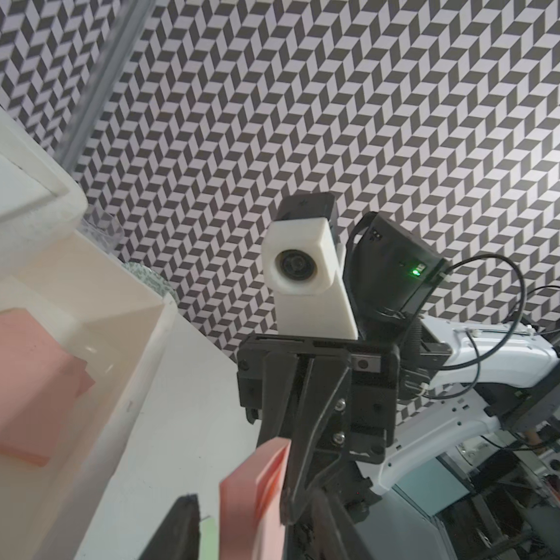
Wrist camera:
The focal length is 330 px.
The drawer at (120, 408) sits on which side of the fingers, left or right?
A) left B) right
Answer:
A) left
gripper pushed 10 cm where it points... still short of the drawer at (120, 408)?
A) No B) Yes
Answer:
A) No
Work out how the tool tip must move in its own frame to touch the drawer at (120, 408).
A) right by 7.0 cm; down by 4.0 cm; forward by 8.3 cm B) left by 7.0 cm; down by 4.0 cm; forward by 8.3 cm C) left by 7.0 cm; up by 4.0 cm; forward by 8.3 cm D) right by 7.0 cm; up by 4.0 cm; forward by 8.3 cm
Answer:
B) left by 7.0 cm; down by 4.0 cm; forward by 8.3 cm
